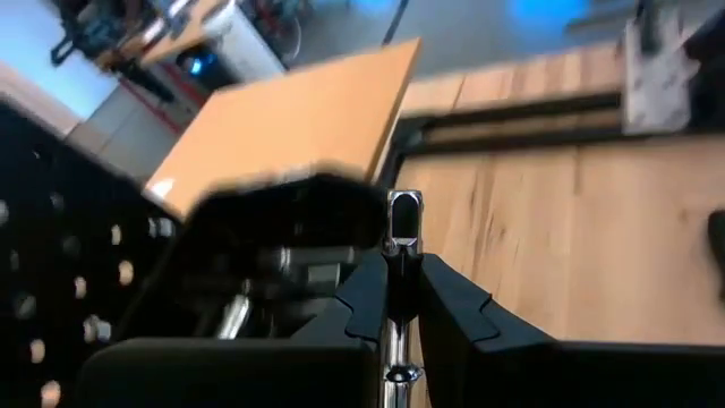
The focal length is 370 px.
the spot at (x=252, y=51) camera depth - 1425 mm.
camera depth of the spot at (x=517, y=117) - 485 mm.
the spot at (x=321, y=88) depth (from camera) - 858 mm.
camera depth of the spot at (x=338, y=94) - 800 mm.
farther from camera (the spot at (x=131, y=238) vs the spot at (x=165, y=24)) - The spot at (x=165, y=24).
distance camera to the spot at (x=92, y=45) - 2970 mm.
